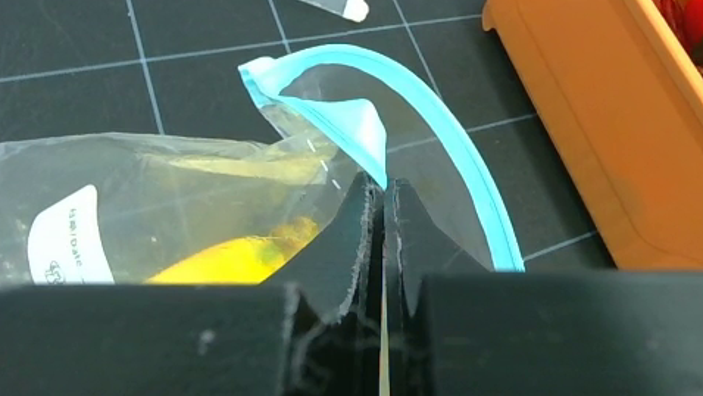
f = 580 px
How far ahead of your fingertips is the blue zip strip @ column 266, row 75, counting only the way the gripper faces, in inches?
2.4
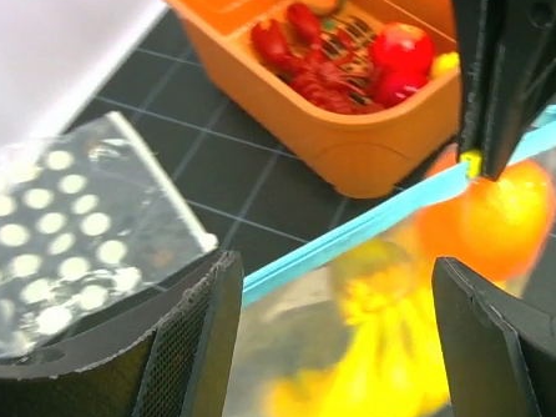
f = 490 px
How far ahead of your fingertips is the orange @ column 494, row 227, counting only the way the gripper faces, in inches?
2.4
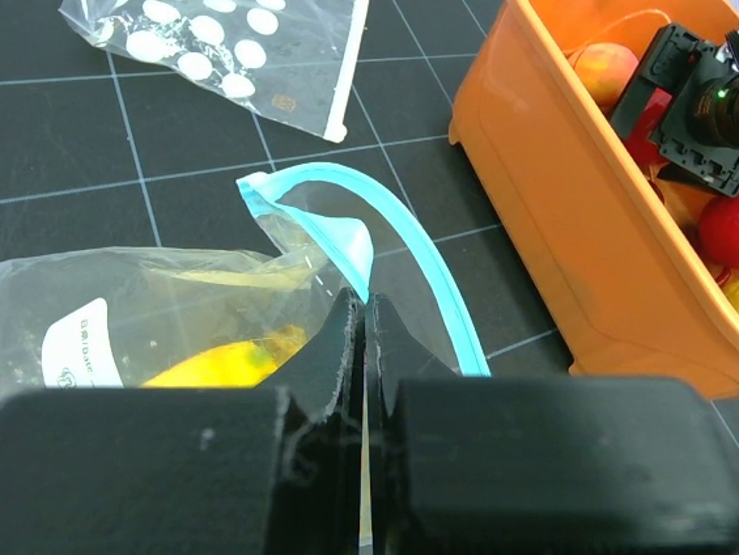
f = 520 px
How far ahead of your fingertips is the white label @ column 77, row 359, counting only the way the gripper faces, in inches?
2.5
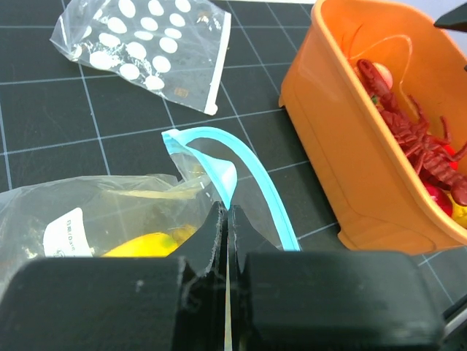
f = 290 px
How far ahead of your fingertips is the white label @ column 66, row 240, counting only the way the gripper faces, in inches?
2.4
